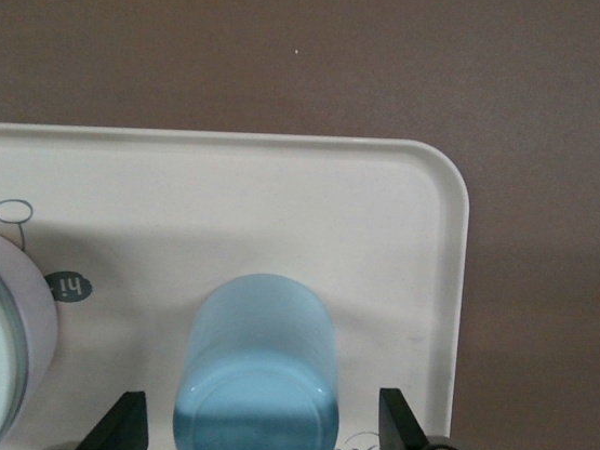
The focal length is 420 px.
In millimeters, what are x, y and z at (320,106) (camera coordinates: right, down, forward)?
(10, -59, 212)

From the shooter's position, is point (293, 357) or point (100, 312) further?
point (100, 312)

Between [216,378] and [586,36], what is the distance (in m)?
0.243

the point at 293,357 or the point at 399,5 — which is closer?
the point at 293,357

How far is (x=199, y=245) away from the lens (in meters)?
0.210

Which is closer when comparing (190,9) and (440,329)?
(190,9)

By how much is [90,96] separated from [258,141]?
84mm

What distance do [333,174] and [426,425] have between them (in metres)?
0.147

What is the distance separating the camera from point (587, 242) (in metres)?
0.229

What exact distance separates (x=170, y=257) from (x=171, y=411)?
8.2 centimetres

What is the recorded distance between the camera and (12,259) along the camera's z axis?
7.06 inches

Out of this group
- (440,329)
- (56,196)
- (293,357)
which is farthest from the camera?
(440,329)

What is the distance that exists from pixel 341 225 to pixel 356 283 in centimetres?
3.2

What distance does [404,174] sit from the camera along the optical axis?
215 mm

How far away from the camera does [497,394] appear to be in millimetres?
232

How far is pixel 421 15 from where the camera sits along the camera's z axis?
21.2cm

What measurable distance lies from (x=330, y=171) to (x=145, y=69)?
10.3 cm

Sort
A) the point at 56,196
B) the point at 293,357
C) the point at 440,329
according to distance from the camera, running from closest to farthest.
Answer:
1. the point at 293,357
2. the point at 56,196
3. the point at 440,329

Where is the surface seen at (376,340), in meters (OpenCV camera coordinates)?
(0.041, 0.061, 0.221)

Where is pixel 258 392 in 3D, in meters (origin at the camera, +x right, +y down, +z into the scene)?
(-0.013, 0.052, 0.129)

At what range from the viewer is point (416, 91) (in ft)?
0.706

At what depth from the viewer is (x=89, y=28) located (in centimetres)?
20.0

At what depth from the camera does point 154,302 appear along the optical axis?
0.210 metres
